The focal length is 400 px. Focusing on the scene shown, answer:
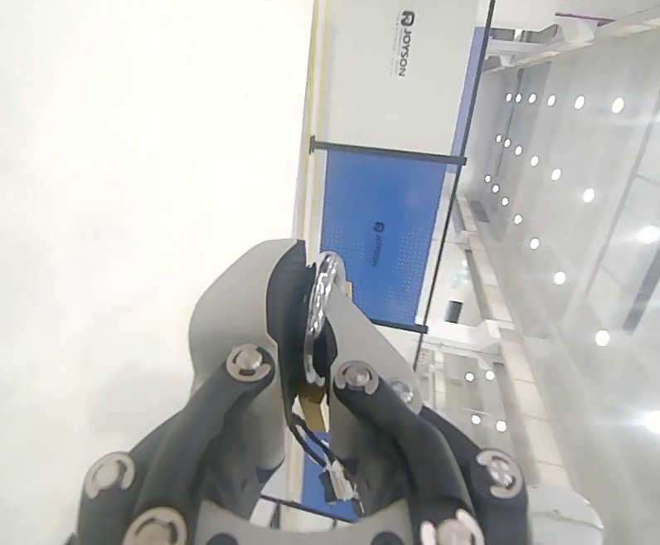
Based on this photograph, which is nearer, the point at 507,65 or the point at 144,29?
the point at 144,29

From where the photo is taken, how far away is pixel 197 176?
1.111ft

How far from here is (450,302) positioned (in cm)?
746.4

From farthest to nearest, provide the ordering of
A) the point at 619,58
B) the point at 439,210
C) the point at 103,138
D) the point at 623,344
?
the point at 619,58 > the point at 623,344 > the point at 439,210 > the point at 103,138

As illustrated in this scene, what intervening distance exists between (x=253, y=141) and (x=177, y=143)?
16.1 centimetres

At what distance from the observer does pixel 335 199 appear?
127.31 inches

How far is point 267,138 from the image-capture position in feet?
1.635

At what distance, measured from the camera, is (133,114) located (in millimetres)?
242

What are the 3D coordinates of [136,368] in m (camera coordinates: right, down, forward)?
(-0.152, 0.076, 0.303)

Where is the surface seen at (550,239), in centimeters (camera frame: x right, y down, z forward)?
(393.2, -58.9, 712.1)

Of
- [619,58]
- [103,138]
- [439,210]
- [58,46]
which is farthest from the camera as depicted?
[619,58]

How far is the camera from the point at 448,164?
9.544ft

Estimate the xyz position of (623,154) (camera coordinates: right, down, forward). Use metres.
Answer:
(4.361, -1.746, 5.872)

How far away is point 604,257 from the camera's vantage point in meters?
5.973

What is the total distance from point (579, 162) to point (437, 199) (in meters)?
5.245

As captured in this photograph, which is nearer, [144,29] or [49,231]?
[49,231]

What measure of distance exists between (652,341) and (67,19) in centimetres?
653.7

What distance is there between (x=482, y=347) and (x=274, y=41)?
7269 mm

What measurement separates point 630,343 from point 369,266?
4341 millimetres

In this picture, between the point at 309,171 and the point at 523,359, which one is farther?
the point at 523,359

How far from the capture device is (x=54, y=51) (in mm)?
178

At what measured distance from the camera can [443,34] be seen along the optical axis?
2.572m

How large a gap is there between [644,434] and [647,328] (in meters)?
1.348
